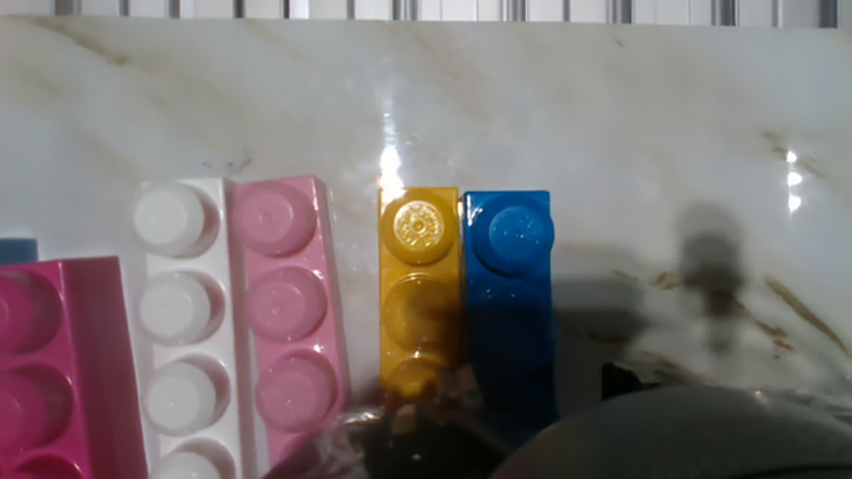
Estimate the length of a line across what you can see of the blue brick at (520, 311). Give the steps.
Physical span ≈ 2.9 cm
Opposite edges: (466, 313), (552, 311)
Span in pixels = √((552 - 466)² + (313 - 311)²) = 86 px
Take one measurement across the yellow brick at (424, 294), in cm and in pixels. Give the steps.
Physical span ≈ 3.0 cm
Opposite edges: (380, 294), (459, 294)
Span in pixels = 459 - 380 = 79 px
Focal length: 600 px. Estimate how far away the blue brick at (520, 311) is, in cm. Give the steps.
Depth = focal length × physical span / span in pixels = 600 × 2.9 / 86 = 20.2 cm
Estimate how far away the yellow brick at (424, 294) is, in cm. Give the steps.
Depth = focal length × physical span / span in pixels = 600 × 3.0 / 79 = 22.8 cm
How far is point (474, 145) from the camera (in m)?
0.251
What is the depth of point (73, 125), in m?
0.244
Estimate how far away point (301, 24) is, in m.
0.248
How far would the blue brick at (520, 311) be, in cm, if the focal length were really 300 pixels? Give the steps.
Depth = focal length × physical span / span in pixels = 300 × 2.9 / 86 = 10.1 cm
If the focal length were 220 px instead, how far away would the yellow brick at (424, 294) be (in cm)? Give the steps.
Depth = focal length × physical span / span in pixels = 220 × 3.0 / 79 = 8.4 cm
